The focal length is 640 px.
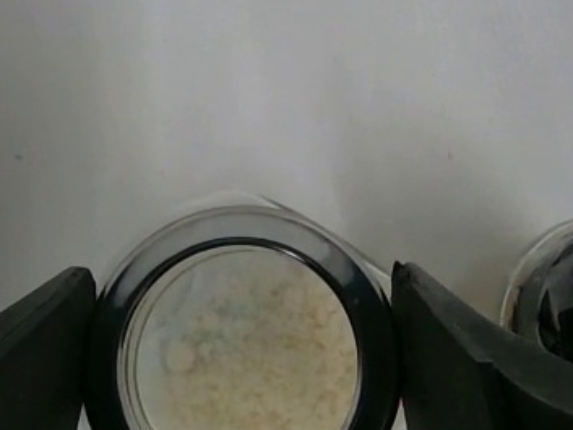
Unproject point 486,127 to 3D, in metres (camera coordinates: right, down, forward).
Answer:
(0.078, -0.034, 0.253)

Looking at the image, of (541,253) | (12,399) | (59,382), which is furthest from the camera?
(541,253)

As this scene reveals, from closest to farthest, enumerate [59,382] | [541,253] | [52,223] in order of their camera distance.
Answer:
[59,382], [541,253], [52,223]

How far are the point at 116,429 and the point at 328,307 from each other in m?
0.05

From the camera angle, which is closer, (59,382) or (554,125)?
(59,382)

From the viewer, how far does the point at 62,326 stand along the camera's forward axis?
0.405 ft

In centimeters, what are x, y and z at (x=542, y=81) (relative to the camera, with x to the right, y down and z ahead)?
(10.2, -5.3, 25.6)

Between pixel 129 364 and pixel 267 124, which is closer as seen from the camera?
pixel 129 364

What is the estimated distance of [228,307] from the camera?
13.2 cm

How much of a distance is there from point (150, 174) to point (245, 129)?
0.04 m

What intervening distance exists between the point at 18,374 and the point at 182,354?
3.6 centimetres

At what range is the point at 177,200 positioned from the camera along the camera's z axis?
0.821 feet

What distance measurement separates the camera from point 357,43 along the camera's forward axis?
0.26 m

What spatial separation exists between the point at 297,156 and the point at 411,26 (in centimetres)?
7.3

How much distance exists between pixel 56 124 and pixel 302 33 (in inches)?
4.28

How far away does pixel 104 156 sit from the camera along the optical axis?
256 mm

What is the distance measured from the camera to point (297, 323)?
0.13 meters

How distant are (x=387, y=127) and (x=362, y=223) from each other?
0.04 metres

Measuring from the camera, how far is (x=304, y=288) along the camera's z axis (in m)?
0.13

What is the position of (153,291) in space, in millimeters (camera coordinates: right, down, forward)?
(-27, 15, 129)

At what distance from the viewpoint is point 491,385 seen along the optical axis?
0.283 feet

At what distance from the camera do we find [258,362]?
0.13m

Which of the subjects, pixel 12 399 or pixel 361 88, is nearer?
pixel 12 399
